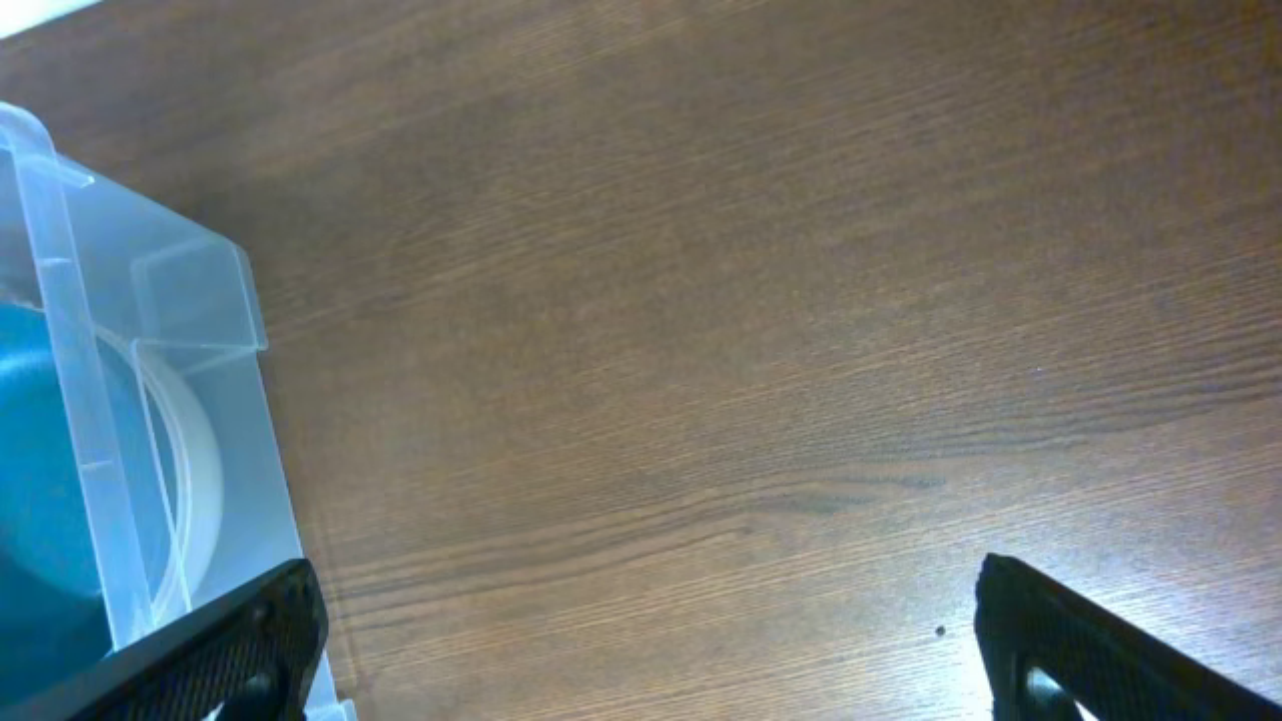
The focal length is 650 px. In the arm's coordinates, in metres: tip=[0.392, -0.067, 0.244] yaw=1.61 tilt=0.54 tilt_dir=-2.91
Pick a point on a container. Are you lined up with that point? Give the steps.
Container: at (145, 493)
Spot straight below the gripper: (692, 471)
Offset right in the picture ≈ -0.214 m
Offset up in the picture ≈ -0.005 m
Picture right, in the arm's axes = (cos(yaw), sin(yaw)) = (cos(1.61), sin(1.61)) = (-0.039, 0.999)
Picture up, in the arm's axes = (-sin(yaw), cos(yaw)) = (-0.999, -0.039)
Move = offset right × picture right + offset up × picture up = -0.214 × (-0.039, 0.999) + (-0.005) × (-0.999, -0.039) = (0.013, -0.214) m
Goal = tip + move = (0.392, -0.067) + (0.013, -0.214) = (0.405, -0.281) m
Length of the move = √(0.013² + (-0.214)²) = 0.214 m
Lined up (within 0.02 m)? 0.214 ≥ 0.02, so no
